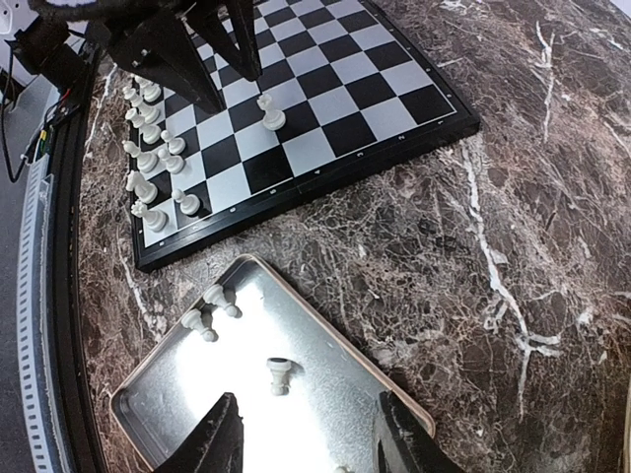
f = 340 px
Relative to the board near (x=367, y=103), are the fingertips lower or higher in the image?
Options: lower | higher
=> lower
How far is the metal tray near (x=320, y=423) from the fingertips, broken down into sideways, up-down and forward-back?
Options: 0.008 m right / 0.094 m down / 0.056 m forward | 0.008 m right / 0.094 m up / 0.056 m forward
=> 0.008 m right / 0.094 m down / 0.056 m forward
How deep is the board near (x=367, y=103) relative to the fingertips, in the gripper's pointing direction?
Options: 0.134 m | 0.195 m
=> 0.195 m
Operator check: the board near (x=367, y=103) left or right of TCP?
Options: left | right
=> right
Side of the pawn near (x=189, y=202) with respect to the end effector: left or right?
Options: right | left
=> left
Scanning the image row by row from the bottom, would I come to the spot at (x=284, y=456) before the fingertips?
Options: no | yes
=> yes
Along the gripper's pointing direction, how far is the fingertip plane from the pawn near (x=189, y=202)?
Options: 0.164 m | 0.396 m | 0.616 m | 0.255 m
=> 0.164 m
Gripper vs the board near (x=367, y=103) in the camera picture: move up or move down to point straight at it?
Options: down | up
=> up
